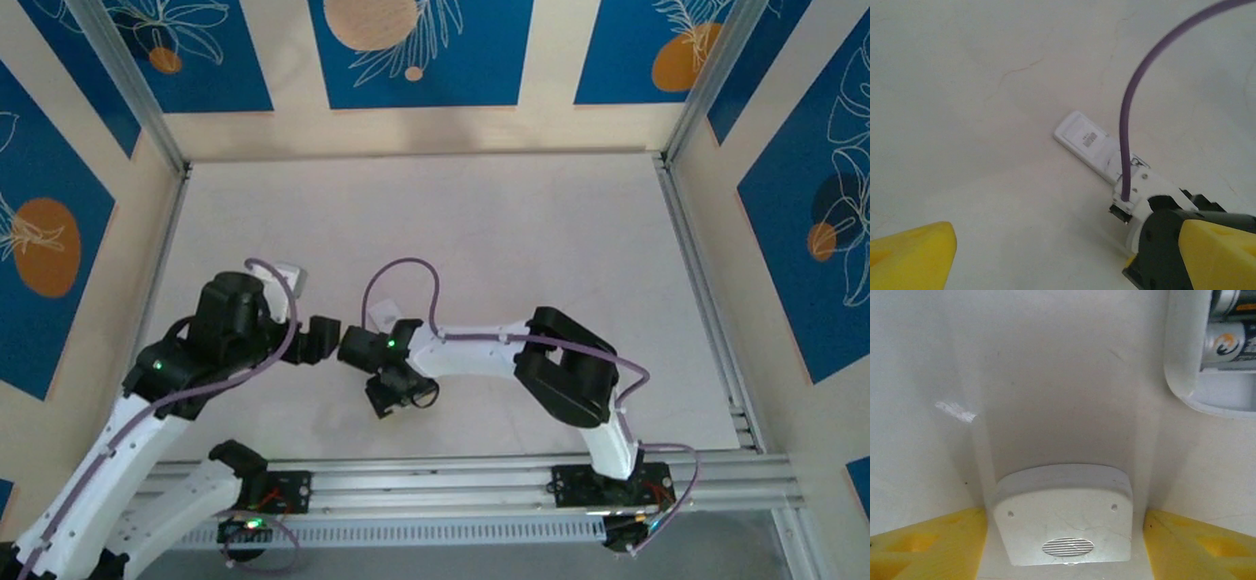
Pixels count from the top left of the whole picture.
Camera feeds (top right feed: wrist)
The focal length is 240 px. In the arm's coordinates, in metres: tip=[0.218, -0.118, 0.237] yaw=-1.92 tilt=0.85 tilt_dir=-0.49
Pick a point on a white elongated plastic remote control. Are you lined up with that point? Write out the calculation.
White elongated plastic remote control: at (1084, 138)
Where the gripper would land if lowered straight down: (1041, 239)
Offset right in the picture ≈ 0.057 m
Offset up in the picture ≈ 0.136 m
Picture right, in the arm's axes = (cos(yaw), sin(yaw)) = (cos(-1.92), sin(-1.92)) = (-0.342, -0.940)
Picture up, in the arm's axes = (-sin(yaw), cos(yaw)) = (0.940, -0.342)
Move = offset right × picture right + offset up × picture up = 0.057 × (-0.342, -0.940) + 0.136 × (0.940, -0.342) = (0.108, -0.100) m
New position = tip + move = (0.218, -0.118) + (0.108, -0.100) = (0.326, -0.218) m
Length of the move = √(0.108² + (-0.100)²) = 0.147 m
Lined up (within 0.02 m)? 0.147 ≥ 0.02, so no
